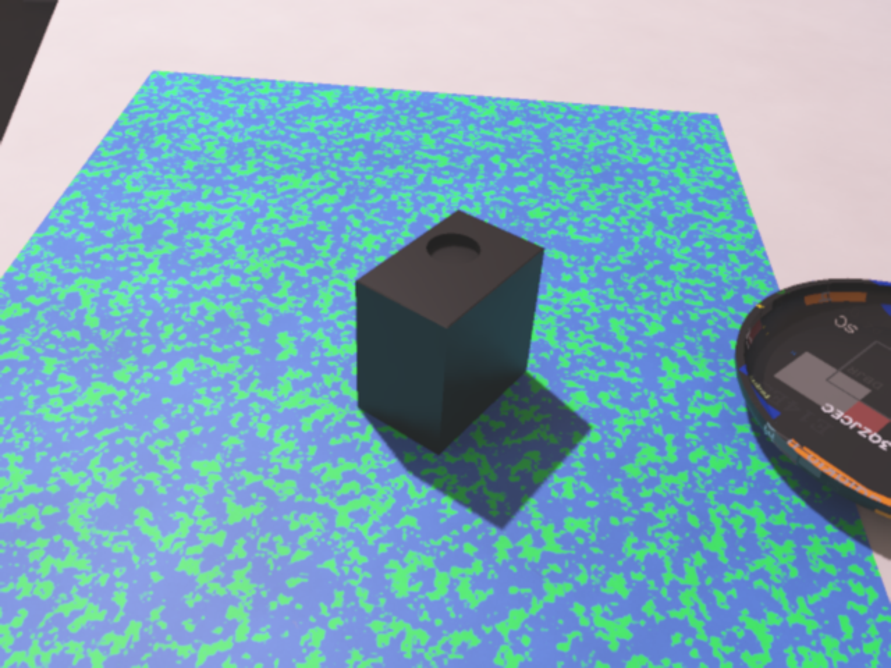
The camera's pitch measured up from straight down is 50°.
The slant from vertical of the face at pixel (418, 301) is 90°.
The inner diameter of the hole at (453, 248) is 2 centimeters.
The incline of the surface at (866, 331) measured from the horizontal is 1°.
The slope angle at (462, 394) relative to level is 90°.
